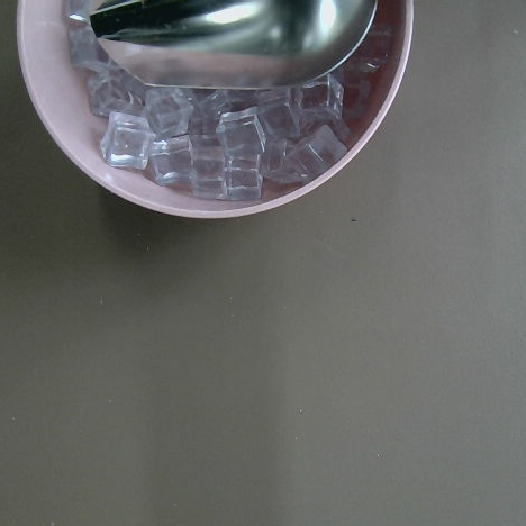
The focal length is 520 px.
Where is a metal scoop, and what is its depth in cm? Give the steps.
Position in the image: (197, 44)
Edges: (101, 44), (357, 44)
Span in pixels = 357 - 101 = 256 px
Physical span ≈ 13.6 cm
Depth = focal length * physical span / span in pixels = 520 * 13.6 / 256 = 27.6 cm
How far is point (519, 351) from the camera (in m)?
0.344
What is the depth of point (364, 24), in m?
0.254
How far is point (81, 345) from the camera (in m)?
0.359
